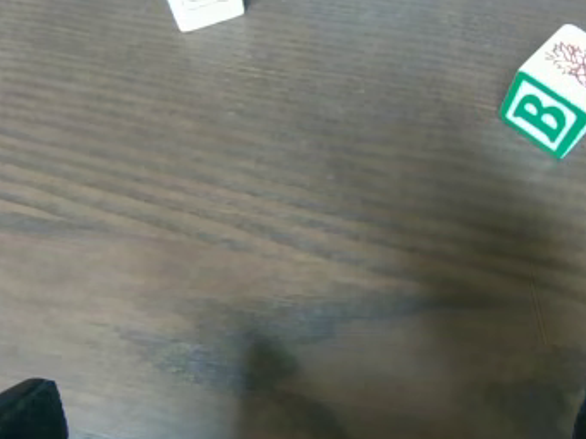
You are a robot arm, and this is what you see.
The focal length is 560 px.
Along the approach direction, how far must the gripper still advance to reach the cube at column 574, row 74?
Counting only the direction the gripper points, the cube at column 574, row 74 is ahead of the jaw tips by 12.3cm.
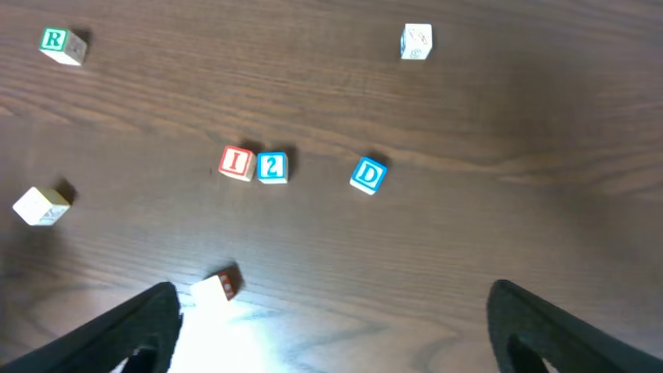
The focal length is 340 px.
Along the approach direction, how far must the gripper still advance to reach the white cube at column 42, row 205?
Counting only the direction the gripper points, the white cube at column 42, row 205 is ahead of the jaw tips by 24.5cm.
